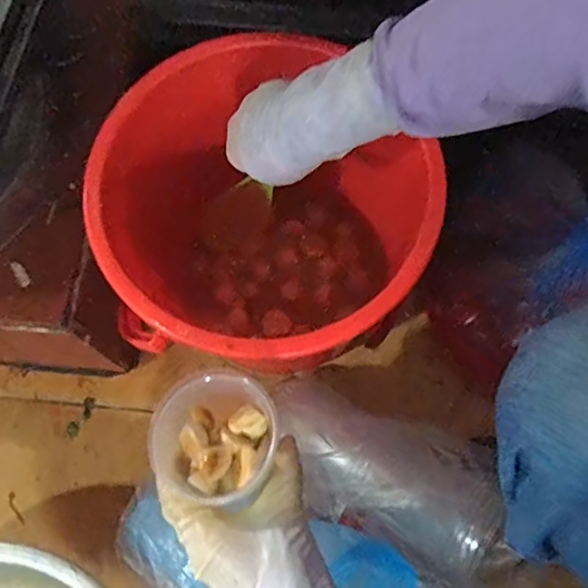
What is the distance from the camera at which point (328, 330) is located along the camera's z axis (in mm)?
419

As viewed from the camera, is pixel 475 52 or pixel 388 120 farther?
pixel 388 120

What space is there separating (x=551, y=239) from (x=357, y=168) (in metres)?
0.229

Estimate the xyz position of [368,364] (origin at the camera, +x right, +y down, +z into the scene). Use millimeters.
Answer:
(84, 79, 655)

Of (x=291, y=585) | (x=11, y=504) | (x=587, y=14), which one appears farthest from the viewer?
(x=11, y=504)

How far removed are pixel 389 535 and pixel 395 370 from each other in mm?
181

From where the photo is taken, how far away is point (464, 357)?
25.79 inches

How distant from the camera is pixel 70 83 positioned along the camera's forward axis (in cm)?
51.1

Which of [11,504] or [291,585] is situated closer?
[291,585]

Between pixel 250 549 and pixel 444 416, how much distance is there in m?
0.335

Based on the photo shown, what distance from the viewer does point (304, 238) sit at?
2.200ft

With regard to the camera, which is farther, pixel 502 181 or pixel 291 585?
pixel 502 181

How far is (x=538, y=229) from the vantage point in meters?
0.647

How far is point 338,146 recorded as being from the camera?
0.381m

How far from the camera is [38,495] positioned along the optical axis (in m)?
0.632

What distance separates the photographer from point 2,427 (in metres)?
0.657

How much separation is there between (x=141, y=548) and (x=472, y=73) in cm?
48.0

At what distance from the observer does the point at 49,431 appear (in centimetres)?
65.5

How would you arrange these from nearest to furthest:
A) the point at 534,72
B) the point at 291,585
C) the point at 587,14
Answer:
the point at 587,14 < the point at 534,72 < the point at 291,585

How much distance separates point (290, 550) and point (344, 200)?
1.322ft

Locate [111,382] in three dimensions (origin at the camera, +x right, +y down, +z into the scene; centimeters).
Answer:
(-21.1, 10.2, 66.9)

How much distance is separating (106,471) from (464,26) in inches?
22.22

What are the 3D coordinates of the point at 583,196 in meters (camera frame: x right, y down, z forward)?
(0.320, -0.108, 0.640)
